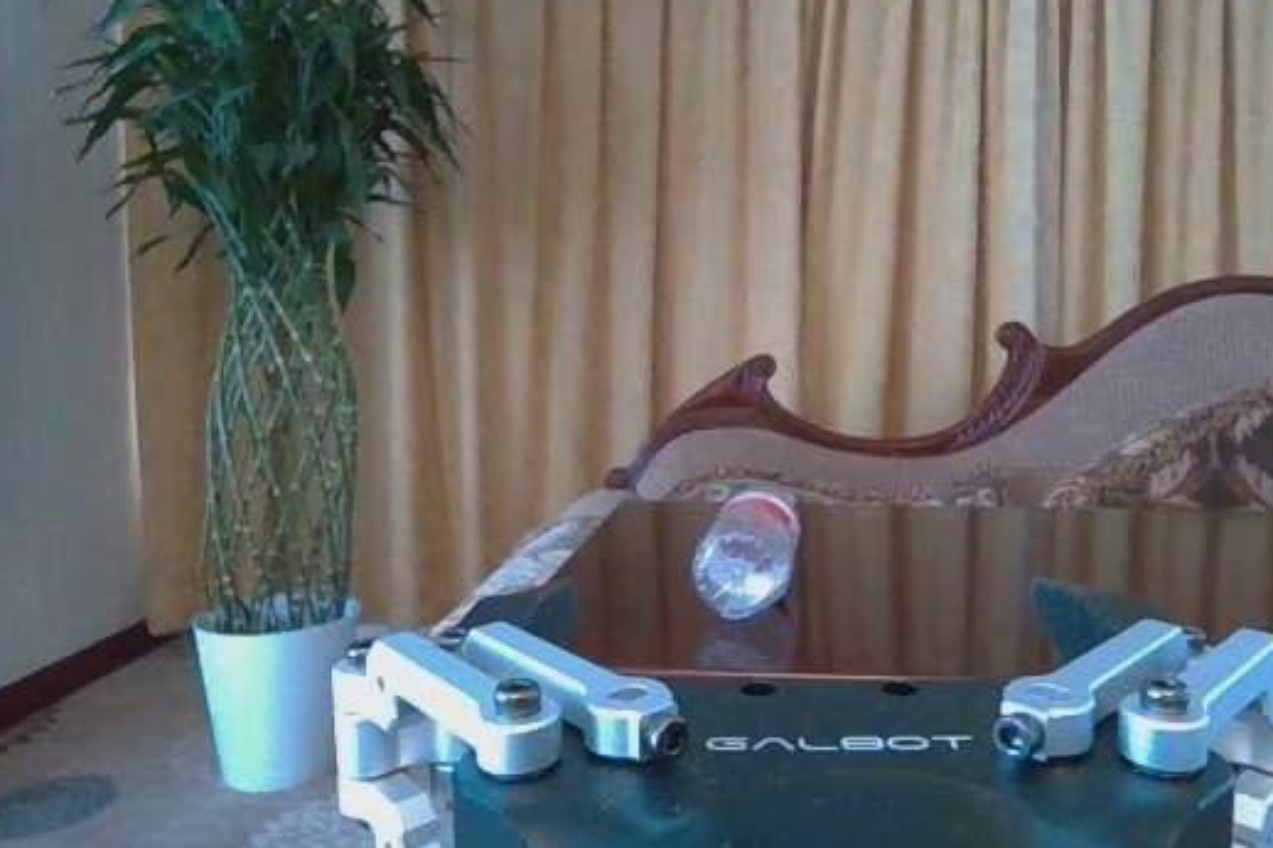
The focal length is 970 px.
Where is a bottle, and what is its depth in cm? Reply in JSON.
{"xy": [745, 551], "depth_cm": 63.8}
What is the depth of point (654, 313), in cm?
268.7
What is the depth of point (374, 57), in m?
1.99
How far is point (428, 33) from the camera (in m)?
2.63
